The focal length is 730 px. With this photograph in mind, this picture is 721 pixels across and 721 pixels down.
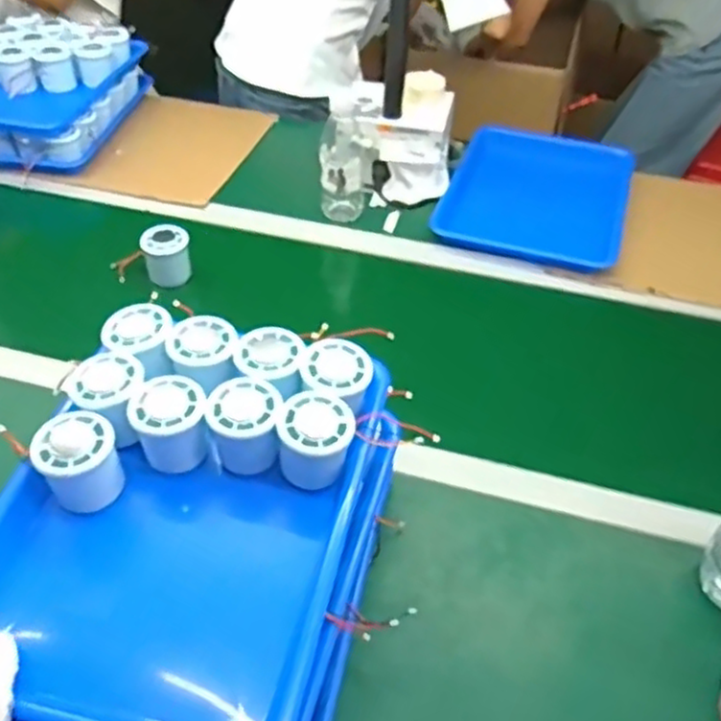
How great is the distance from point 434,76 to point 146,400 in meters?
0.763

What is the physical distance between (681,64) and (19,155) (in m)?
1.305

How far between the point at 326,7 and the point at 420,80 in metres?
0.279

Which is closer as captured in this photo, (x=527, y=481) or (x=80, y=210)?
(x=527, y=481)

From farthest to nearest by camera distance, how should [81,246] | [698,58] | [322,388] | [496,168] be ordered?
[698,58]
[81,246]
[496,168]
[322,388]

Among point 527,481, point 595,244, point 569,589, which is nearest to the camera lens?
point 569,589

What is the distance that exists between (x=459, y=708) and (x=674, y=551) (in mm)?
255

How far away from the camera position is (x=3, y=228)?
3.946ft

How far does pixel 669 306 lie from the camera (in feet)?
2.975

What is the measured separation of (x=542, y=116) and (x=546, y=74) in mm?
89

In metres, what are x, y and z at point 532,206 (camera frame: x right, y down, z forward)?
(0.249, -0.223, 1.049)

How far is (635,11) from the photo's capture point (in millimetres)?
1545

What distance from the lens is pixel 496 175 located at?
1.114 m

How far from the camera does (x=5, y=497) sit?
0.531 metres

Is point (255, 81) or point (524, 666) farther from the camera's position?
point (255, 81)

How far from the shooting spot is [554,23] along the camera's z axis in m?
1.867

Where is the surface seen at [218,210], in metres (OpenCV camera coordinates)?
(-0.210, -0.222, 1.071)

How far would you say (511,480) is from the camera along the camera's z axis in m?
0.727

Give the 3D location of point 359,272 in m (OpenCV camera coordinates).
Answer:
(-0.002, -0.137, 1.135)

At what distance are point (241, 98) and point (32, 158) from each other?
1.365 ft

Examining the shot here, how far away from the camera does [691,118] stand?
158.6 cm

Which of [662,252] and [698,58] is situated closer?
[662,252]

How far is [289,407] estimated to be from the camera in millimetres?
550
